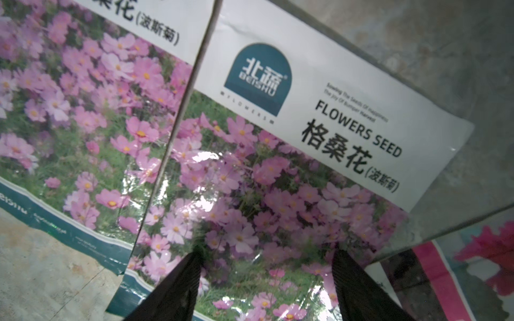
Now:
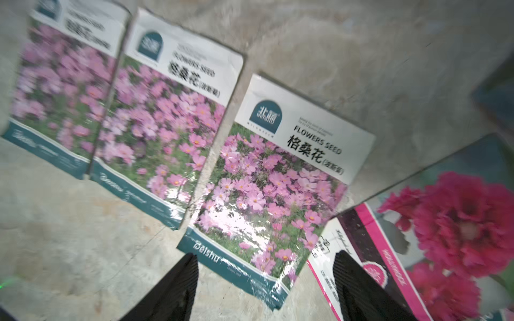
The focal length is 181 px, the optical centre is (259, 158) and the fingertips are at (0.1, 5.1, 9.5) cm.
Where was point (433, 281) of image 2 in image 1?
out of view
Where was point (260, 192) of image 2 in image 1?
[249, 224]
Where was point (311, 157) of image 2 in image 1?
[345, 164]
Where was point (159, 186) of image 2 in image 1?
[83, 208]
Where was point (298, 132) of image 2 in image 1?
[324, 114]
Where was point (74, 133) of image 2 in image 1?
out of view
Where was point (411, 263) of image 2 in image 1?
out of view
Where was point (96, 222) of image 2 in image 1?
[2, 255]
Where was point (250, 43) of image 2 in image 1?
out of view
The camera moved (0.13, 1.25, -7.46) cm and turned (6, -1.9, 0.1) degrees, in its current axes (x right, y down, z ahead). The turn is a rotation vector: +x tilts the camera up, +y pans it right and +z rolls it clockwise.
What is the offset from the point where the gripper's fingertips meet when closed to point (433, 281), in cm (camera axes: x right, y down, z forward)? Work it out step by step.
Same point in image 1: out of view, so can't triangulate
Estimated depth ≈ 14.9 cm
Right of the camera ≈ 14.3 cm
Down from the camera ≈ 9.5 cm
From the fingertips = (right, down, depth) - fingertips = (14.3, 9.5, 14.9) - (0.1, 5.1, 9.5) = (14.2, 4.4, 5.4) cm
Would closing now pinch that exact spot? no
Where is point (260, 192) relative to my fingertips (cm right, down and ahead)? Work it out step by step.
Same point in image 1: (249, 224)
Lens distortion: small
Corrected for the turn = (249, 224) rotated by (-6, 1.9, -0.1) degrees = (255, 246)
Shift in y = 246 - 192 = 54 px
Pixels from centre = 246 - 158 = 88 px
Depth = (focal length * move down - pixels from centre * move ahead) / shift = (181 * 1.25 - 88 * (-7.46)) / 54 = (226.25 - (-656.48)) / 54 = 882.73 / 54 = 16.3 cm
Right of the camera ≈ 0.1 cm
Down from the camera ≈ 2.8 cm
From the fingertips = (right, down, depth) - fingertips = (0.1, 2.8, 16.3) - (0.1, 5.1, 9.5) = (0.0, -2.3, 6.8) cm
Would closing now pinch that exact spot? no
